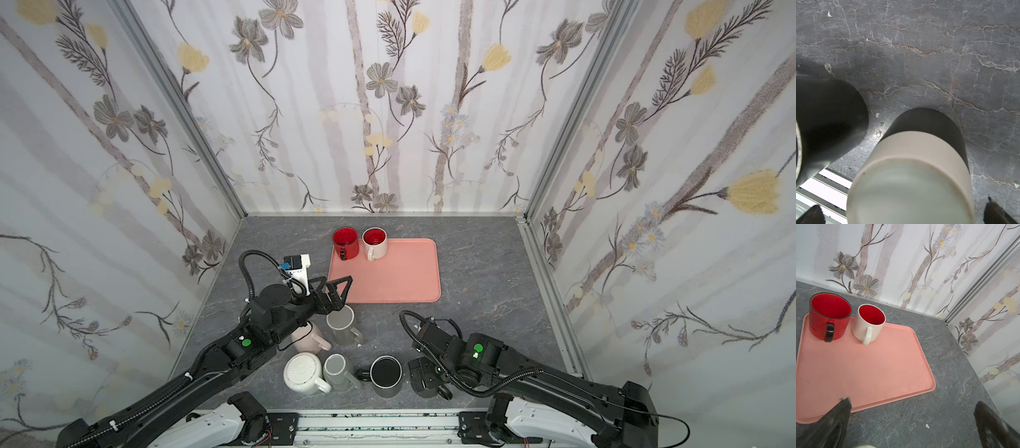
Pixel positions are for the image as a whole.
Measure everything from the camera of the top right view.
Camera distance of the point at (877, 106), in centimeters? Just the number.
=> 18.6
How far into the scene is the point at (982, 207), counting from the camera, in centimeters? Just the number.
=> 17.9
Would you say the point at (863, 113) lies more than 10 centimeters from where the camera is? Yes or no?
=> yes
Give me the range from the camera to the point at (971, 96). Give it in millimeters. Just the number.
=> 169
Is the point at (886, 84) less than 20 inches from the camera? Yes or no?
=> yes
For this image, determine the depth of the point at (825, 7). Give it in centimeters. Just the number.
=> 18.4
